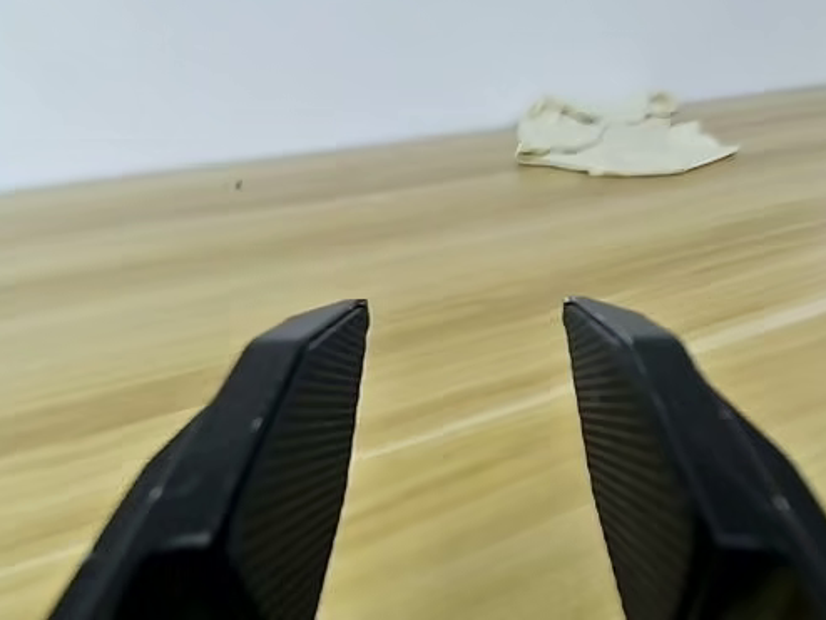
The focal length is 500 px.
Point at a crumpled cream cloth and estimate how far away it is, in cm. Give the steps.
Pixel: (617, 136)
Endpoints: (517, 134), (711, 134)
Span in the image = 711 - 517 = 194 px
Actual span ≈ 22.8 cm
Distance from the camera = focal length * actual span / span in the image = 500 * 22.8 / 194 = 58.8 cm
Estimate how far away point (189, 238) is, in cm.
40.7
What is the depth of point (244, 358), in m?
0.07
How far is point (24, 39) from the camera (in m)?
0.46
